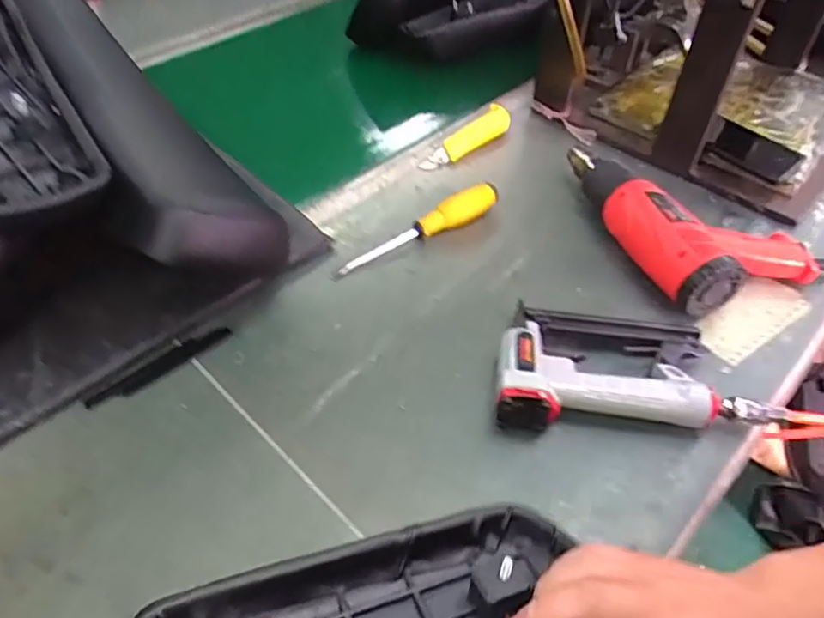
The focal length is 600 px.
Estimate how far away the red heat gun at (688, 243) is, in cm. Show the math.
Edge pixels: (567, 158), (823, 268)
Real size across the view ≈ 32.1 cm
Size in pixels = √((823 - 567)² + (268 - 158)²) = 279 px
Distance = focal length · real size / size in pixels = 600 · 32.1 / 279 = 69.0 cm
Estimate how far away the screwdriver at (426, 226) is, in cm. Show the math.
Edge pixels: (337, 271), (496, 190)
Real size across the view ≈ 20.9 cm
Size in pixels = √((496 - 337)² + (271 - 190)²) = 178 px
Distance = focal length · real size / size in pixels = 600 · 20.9 / 178 = 70.4 cm
